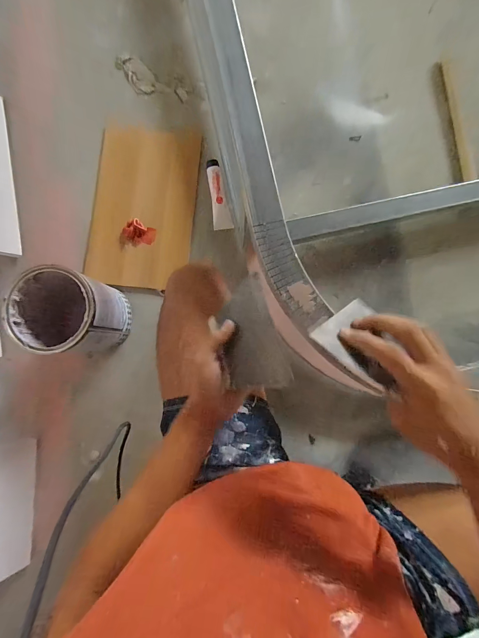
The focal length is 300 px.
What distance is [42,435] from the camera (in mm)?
713

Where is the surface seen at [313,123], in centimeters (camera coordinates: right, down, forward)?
(20.0, -52.8, 80.2)

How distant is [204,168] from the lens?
0.77 meters

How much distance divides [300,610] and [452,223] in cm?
85.1

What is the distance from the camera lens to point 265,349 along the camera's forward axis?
33.8cm

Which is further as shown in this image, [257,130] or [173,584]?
[257,130]

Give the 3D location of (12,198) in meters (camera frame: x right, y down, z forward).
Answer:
(-0.575, -0.306, 0.756)

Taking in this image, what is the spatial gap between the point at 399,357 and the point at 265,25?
0.97 m

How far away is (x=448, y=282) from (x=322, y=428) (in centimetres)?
50.9

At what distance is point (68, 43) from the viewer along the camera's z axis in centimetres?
82.5

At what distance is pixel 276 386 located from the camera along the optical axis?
32.6 cm

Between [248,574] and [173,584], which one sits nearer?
[173,584]

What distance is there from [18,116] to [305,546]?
1105mm

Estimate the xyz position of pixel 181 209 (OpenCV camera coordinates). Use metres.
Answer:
(-0.152, -0.285, 0.772)

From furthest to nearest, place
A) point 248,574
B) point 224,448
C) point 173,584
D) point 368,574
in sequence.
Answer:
point 224,448 > point 368,574 > point 248,574 > point 173,584

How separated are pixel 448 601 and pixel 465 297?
67.9cm

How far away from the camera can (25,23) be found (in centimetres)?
83.2

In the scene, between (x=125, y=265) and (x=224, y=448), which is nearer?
(x=224, y=448)

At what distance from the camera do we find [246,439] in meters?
0.44

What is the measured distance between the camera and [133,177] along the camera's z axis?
75.5cm

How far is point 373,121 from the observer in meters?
0.78

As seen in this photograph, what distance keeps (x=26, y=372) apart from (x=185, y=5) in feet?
3.47

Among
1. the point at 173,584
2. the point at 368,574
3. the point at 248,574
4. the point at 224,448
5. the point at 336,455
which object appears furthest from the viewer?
the point at 336,455
